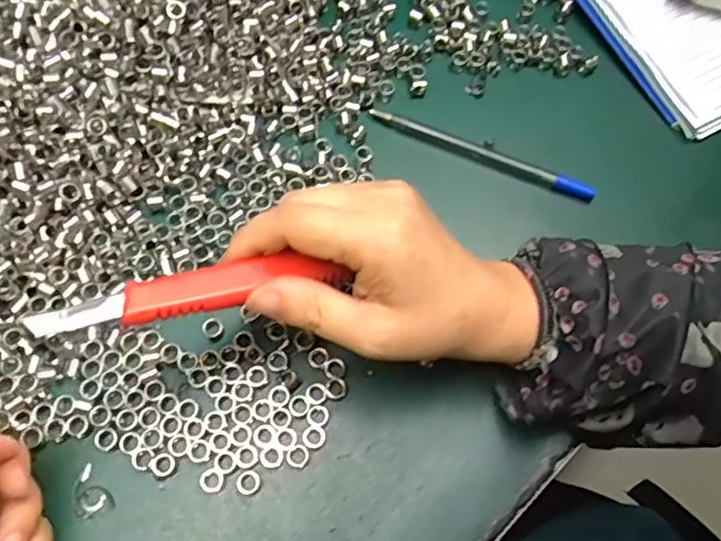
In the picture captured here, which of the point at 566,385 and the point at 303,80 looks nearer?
the point at 566,385

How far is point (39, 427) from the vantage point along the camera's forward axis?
28.8 centimetres

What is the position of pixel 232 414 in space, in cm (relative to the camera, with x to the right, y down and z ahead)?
(-6.2, 7.0, 29.6)

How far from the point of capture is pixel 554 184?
1.193ft

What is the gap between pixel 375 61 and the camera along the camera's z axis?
1.271ft

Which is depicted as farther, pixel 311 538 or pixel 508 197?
pixel 508 197

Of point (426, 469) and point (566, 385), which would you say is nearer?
point (566, 385)

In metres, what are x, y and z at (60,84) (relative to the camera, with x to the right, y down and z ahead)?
(-0.162, -0.101, 0.328)

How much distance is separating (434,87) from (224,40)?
0.13 m

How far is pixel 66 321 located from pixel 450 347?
148mm

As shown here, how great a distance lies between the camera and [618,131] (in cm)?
42.0

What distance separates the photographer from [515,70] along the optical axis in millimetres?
404

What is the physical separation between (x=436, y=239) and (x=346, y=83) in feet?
0.56

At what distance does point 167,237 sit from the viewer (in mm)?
330

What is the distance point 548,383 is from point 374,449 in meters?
0.09

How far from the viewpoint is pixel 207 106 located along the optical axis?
0.36 metres

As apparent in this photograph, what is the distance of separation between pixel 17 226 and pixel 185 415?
136 mm

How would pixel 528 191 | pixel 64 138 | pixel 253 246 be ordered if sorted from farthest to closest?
pixel 528 191
pixel 64 138
pixel 253 246

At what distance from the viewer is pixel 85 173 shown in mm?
321

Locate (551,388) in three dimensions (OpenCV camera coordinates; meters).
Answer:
(0.084, 0.052, 0.268)

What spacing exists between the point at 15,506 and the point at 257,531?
4.04 inches

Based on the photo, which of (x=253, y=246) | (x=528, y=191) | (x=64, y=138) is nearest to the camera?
(x=253, y=246)

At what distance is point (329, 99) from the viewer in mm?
372
